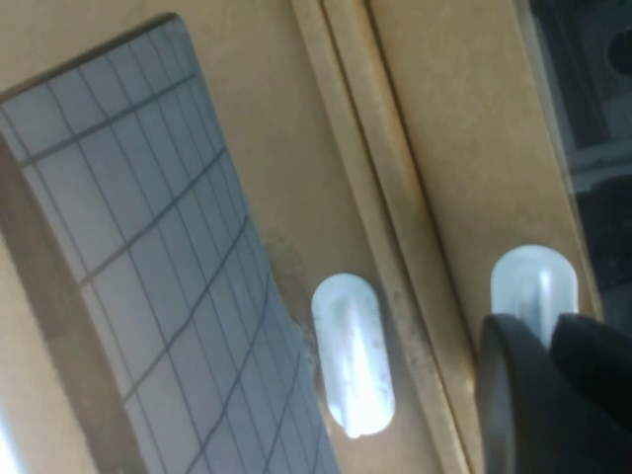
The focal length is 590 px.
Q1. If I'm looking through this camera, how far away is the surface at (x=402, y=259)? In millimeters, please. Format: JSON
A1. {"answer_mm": 135}

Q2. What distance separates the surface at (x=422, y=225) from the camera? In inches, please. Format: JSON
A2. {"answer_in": 5}

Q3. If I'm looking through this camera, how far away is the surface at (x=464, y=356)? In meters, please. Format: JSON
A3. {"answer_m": 0.14}

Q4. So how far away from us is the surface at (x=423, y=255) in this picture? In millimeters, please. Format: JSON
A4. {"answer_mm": 133}

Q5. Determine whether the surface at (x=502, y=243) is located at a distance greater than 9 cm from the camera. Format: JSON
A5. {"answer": true}

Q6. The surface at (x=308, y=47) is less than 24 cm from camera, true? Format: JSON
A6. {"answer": true}

